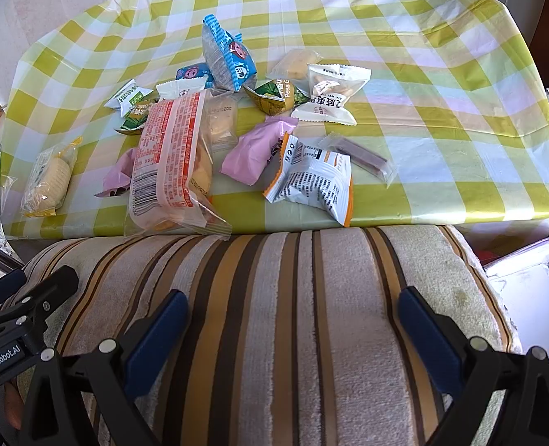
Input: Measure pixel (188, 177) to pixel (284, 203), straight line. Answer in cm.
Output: approximately 7.6cm
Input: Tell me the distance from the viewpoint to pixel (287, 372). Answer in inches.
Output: approximately 3.3in
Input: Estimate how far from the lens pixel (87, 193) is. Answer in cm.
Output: approximately 22.4cm
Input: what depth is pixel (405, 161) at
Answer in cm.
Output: approximately 20.0cm
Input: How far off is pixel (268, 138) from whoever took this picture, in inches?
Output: approximately 7.9in
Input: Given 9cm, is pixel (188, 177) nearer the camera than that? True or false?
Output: false
